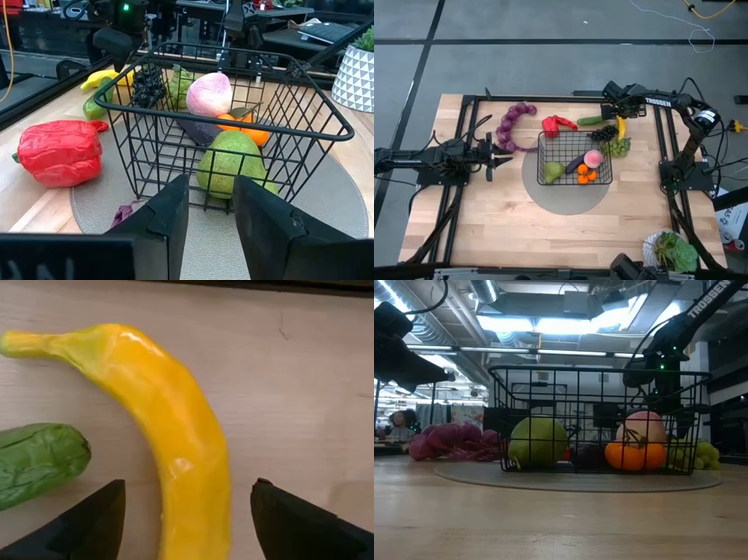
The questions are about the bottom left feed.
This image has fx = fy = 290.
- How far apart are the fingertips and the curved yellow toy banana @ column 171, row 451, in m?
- Something like 0.017m.
